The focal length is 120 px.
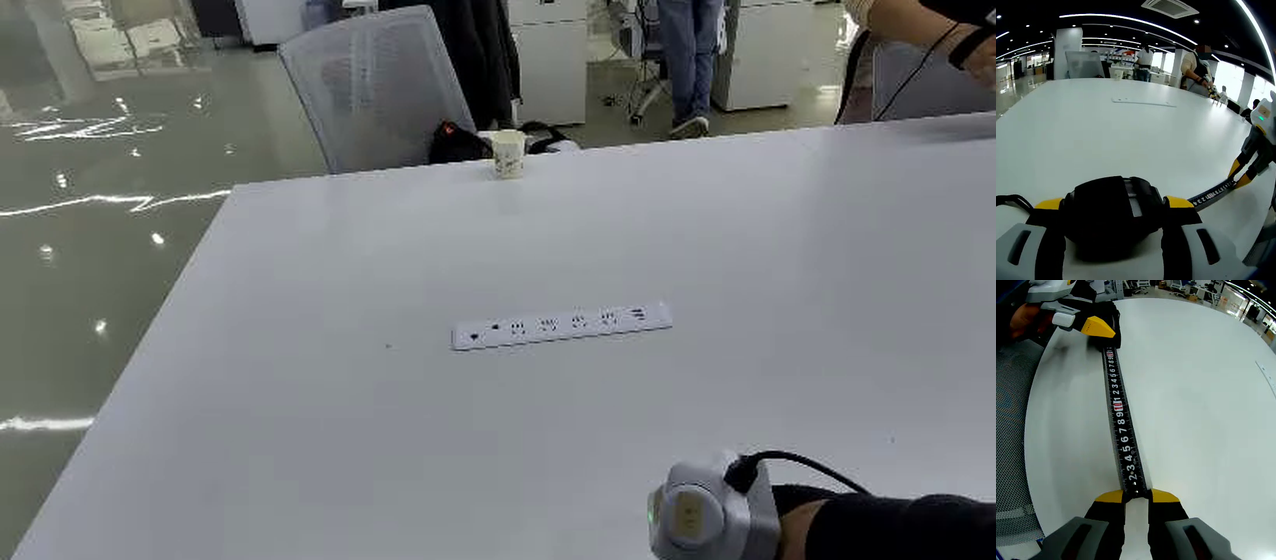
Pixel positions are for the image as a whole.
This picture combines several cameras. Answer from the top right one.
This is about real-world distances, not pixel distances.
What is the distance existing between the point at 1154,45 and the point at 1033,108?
23.257ft

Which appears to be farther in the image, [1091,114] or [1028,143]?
[1091,114]

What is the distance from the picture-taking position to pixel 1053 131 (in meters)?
0.24

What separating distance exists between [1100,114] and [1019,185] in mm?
284

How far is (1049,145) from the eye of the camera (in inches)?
8.03

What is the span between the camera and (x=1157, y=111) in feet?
1.50

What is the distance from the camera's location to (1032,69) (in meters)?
3.31

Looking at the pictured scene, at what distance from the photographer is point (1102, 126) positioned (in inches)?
11.68

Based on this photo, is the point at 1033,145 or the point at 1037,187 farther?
the point at 1033,145

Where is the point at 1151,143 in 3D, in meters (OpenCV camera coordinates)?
(0.036, 0.008, 0.276)

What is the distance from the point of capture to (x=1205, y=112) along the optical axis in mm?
633

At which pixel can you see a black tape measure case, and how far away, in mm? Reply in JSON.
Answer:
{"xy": [1112, 213], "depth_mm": 62}

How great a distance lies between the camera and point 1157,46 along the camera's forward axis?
520.7 cm

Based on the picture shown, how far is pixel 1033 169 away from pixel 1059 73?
17.043 ft

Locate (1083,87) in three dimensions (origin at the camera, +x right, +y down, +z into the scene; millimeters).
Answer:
(-280, -289, 587)

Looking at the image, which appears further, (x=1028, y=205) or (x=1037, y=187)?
(x=1037, y=187)

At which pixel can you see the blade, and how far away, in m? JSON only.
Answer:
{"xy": [1214, 194], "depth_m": 0.177}

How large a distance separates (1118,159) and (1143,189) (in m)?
0.14

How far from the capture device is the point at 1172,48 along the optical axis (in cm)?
500.0
